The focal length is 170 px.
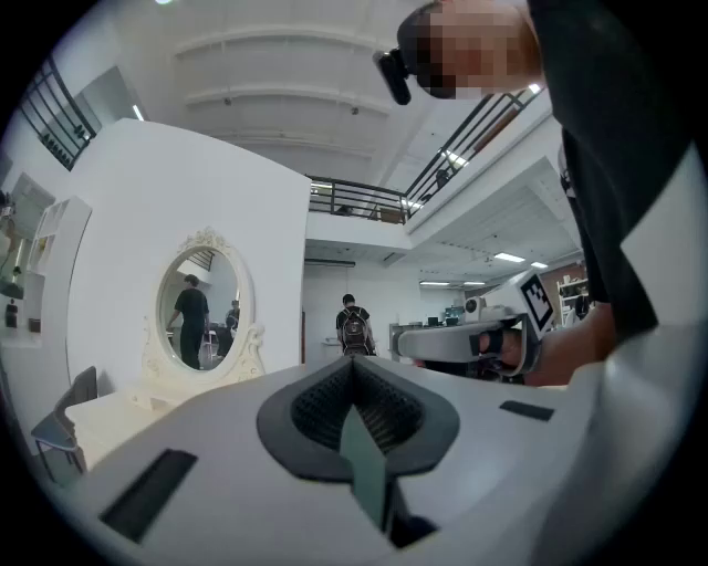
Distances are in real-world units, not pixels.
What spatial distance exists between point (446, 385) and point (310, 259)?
3596mm

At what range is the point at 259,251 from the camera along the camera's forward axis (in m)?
0.741

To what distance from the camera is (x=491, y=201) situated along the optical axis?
1481mm

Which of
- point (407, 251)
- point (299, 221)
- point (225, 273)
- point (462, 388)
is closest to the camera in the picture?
point (462, 388)

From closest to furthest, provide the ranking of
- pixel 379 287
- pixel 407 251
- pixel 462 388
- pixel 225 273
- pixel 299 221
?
pixel 462 388 → pixel 225 273 → pixel 299 221 → pixel 407 251 → pixel 379 287

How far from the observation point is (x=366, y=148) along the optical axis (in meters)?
4.115

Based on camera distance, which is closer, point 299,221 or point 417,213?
point 299,221

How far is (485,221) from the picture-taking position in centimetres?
217.5

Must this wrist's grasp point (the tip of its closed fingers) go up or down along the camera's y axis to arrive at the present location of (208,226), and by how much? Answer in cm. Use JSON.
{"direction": "up", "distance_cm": 33.3}

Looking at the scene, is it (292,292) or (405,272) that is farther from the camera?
(405,272)

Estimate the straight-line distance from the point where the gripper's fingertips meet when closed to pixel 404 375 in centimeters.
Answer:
3.5

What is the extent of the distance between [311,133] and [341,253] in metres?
3.513

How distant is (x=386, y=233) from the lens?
2920mm

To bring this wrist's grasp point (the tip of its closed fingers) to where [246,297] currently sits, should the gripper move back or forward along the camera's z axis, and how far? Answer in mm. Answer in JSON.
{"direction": "forward", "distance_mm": 529}

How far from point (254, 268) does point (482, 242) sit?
396.4 centimetres

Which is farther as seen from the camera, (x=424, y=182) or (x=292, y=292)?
(x=424, y=182)

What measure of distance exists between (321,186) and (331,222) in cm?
97.3

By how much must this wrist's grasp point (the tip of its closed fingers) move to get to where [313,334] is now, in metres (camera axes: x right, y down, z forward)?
(-0.883, 1.154, 3.374)

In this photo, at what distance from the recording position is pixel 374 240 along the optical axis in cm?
283.2

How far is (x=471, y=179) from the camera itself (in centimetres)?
153.2

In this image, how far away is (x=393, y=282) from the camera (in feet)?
14.008

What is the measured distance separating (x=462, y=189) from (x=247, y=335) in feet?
8.300

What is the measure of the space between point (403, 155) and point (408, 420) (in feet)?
15.612

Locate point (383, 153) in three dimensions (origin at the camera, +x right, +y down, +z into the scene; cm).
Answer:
(81.8, -349.0, 390.7)

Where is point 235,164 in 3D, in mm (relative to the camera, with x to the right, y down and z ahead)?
(-761, -742, 806)

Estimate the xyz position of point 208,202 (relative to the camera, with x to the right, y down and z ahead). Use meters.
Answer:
(-0.814, -0.431, 0.709)

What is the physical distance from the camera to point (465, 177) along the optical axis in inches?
62.88
